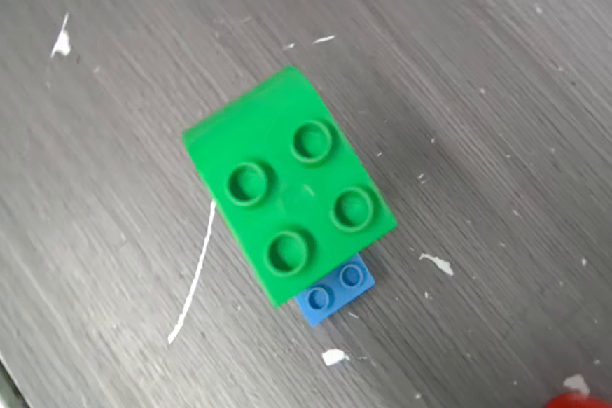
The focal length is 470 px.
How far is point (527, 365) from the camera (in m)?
0.204
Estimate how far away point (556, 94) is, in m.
0.224
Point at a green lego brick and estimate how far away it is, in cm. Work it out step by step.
Pixel: (283, 173)
Edge pixels: (234, 100), (336, 265)
Span in the image = sqrt((336 - 234)^2 + (265 - 100)^2) = 194 px
True span: about 4.1 cm
Depth = focal length * true span / span in the image = 470 * 4.1 / 194 = 9.9 cm
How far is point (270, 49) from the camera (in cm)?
22.9
